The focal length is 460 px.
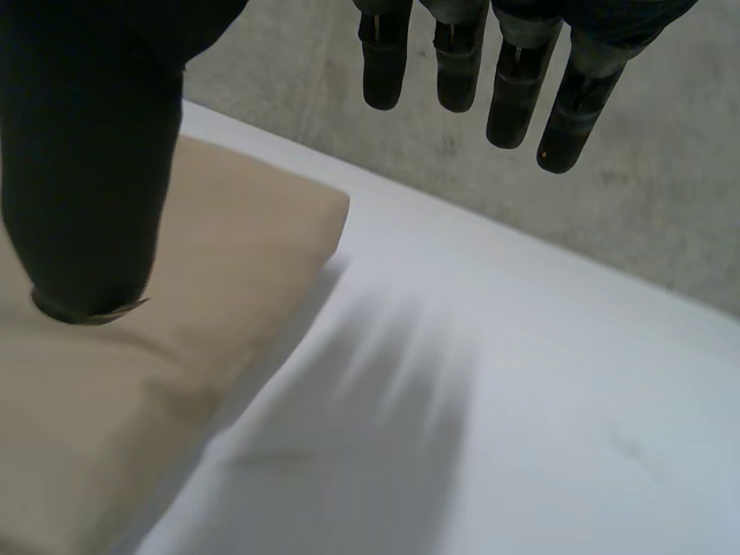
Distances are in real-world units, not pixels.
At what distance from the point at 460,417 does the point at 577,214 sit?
1.439 ft

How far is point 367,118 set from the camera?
63.3 cm

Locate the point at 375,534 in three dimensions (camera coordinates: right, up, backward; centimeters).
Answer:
(0.4, -10.2, -17.7)

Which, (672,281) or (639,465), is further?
(672,281)

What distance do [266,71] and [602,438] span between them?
615 mm

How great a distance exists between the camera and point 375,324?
0.307 meters

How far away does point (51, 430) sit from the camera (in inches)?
6.57

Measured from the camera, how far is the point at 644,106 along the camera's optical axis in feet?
1.732

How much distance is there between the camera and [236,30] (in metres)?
0.642

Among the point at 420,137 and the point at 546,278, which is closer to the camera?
the point at 546,278

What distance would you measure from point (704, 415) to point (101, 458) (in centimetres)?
39.0

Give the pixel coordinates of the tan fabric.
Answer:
[152,347]

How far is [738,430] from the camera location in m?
0.331

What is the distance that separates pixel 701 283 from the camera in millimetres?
578

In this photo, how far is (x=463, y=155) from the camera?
612 mm

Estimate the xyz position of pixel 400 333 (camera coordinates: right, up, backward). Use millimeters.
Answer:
(23, -40, -307)

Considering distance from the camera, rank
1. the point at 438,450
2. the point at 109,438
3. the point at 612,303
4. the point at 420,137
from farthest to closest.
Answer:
the point at 420,137 > the point at 612,303 > the point at 438,450 > the point at 109,438

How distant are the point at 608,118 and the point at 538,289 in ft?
0.824
